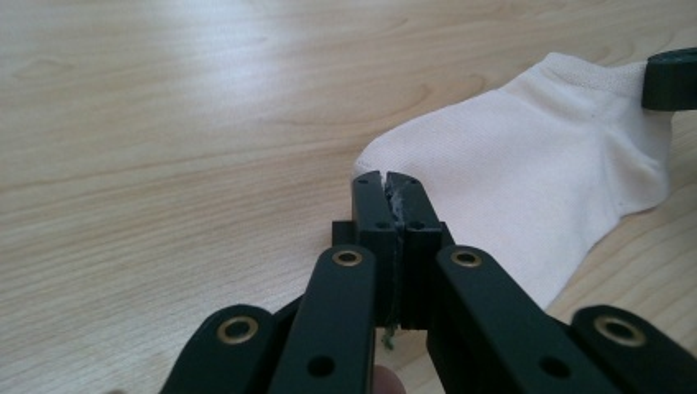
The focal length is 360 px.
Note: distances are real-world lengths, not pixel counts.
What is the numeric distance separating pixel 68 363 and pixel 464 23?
27.5 cm

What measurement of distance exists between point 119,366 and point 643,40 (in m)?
0.406

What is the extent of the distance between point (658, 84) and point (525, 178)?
7.9 centimetres

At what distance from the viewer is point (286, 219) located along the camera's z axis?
0.139m

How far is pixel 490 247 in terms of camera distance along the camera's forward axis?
141 mm

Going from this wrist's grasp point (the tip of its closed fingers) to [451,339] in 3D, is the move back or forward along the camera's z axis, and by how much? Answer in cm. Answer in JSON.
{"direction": "back", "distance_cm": 4.4}

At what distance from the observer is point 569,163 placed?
0.174 meters

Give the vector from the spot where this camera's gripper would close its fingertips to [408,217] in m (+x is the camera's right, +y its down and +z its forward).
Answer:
(0.005, -0.002, -0.025)

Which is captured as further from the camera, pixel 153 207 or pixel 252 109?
pixel 252 109

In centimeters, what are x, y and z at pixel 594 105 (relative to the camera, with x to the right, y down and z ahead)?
(12.8, -4.8, 18.5)

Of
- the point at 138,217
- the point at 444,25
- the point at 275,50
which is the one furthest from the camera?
the point at 444,25

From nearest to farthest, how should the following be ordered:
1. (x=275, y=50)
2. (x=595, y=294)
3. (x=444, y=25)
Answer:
(x=595, y=294) < (x=275, y=50) < (x=444, y=25)

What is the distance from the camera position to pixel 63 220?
122 mm

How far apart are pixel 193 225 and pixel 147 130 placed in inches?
1.97

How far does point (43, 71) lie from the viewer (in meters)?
0.153

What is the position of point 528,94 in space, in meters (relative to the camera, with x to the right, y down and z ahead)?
(0.094, -0.054, 0.186)

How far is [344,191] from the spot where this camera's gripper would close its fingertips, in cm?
4.1

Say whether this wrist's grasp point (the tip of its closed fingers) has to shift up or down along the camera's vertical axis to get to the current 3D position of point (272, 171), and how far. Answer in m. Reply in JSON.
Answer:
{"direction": "up", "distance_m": 0.018}

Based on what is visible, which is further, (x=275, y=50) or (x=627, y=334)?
(x=275, y=50)

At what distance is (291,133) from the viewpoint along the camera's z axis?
0.163m

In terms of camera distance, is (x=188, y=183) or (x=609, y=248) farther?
(x=609, y=248)

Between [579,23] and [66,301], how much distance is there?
0.369 m

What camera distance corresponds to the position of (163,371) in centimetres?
10.5

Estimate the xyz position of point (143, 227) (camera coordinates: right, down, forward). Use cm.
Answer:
(-7.3, 1.1, 12.6)

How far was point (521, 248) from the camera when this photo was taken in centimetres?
14.5

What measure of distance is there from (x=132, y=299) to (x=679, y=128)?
1.048 ft

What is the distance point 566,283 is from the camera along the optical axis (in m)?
0.144
